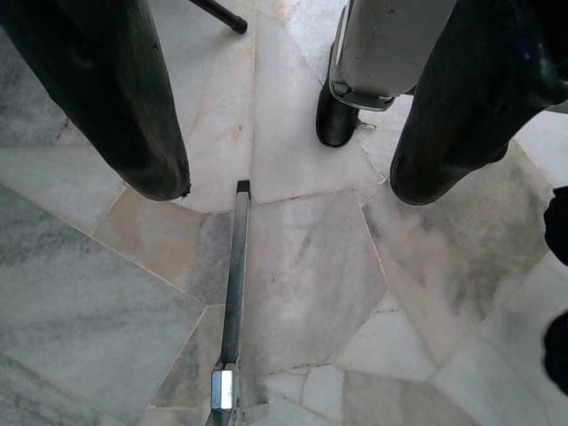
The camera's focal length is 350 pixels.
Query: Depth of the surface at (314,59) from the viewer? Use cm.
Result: 61.1 cm, roughly.
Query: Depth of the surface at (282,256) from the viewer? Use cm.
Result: 63.5 cm, roughly.
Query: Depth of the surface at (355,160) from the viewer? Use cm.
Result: 62.3 cm, roughly.
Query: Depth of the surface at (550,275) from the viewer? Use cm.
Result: 62.9 cm, roughly.
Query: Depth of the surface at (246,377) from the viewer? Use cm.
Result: 64.8 cm, roughly.
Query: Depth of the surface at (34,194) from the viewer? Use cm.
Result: 62.8 cm, roughly.
